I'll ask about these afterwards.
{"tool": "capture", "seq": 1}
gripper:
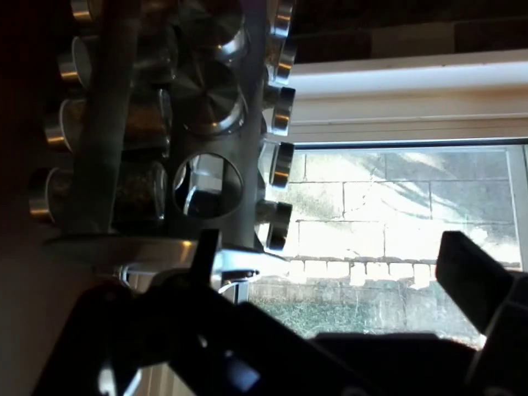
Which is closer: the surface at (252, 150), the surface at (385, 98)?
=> the surface at (252, 150)
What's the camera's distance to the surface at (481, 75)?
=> 47.8 cm
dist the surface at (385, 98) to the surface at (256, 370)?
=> 49.6 cm
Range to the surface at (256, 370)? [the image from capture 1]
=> 8.1 cm
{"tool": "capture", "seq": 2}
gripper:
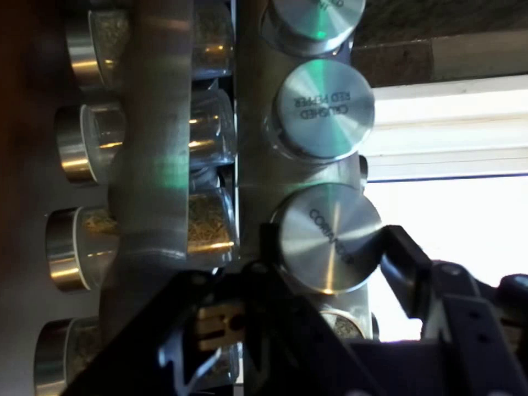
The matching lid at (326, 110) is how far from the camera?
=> 16.6 cm
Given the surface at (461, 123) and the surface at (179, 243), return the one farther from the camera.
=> the surface at (461, 123)
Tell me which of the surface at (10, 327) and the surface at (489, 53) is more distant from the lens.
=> the surface at (489, 53)
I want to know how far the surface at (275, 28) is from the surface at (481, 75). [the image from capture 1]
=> 25.7 cm
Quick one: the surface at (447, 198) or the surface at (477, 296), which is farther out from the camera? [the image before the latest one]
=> the surface at (447, 198)
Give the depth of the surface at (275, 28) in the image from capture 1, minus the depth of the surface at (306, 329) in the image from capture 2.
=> 30.2 cm
